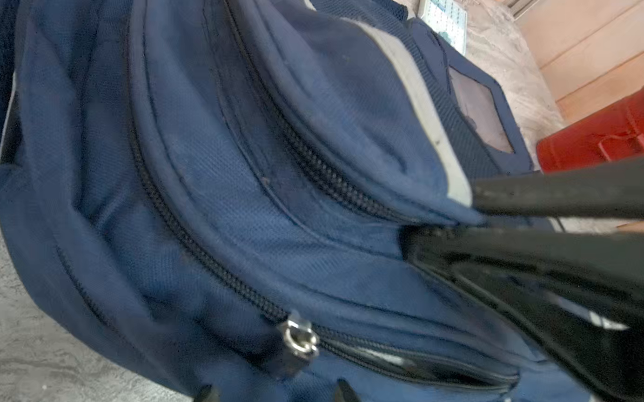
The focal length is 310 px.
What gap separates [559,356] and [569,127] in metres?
0.510

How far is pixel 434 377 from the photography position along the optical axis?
0.119m

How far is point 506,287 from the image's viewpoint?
0.100 m

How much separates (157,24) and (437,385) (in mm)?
158

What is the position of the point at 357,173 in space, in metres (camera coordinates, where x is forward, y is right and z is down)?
(0.083, 0.008, -0.006)

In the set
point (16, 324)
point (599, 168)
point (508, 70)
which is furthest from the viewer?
point (508, 70)

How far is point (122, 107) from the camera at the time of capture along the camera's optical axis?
10.8 centimetres

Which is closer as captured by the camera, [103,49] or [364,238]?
[364,238]

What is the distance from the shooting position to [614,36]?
635mm

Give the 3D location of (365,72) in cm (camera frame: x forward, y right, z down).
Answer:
(10.3, 1.2, -3.7)

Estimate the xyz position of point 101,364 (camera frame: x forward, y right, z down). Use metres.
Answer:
(0.152, -0.122, 0.084)

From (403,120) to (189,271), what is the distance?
76 millimetres

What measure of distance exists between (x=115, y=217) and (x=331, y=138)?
72 millimetres

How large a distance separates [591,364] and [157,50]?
0.516 feet

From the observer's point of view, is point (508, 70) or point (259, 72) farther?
point (508, 70)

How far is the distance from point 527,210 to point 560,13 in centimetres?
78.2

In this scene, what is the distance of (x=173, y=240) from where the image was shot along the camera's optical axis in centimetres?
9.1

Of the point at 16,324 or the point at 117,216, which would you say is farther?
the point at 16,324

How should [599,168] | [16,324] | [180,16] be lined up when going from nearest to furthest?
[599,168]
[180,16]
[16,324]

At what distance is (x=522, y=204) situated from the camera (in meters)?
0.092

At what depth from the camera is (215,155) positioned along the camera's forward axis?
9.1 cm

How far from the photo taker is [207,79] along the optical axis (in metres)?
0.102

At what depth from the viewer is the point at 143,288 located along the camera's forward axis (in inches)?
3.60
